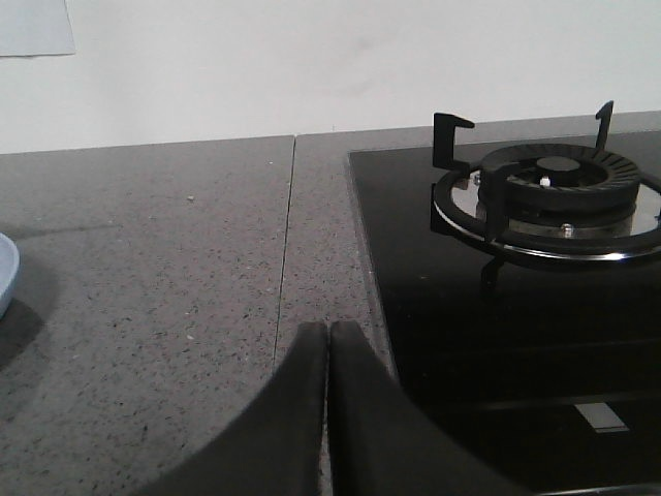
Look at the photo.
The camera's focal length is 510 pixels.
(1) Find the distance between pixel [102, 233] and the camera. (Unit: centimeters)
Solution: approx. 42.0 cm
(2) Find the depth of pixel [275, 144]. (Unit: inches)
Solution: approx. 24.2 in
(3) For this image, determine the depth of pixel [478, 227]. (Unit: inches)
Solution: approx. 14.0 in
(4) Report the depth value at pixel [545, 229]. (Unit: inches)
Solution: approx. 13.6 in
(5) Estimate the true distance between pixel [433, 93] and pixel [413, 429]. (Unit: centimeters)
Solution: approx. 59.8 cm
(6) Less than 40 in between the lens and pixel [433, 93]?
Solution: yes
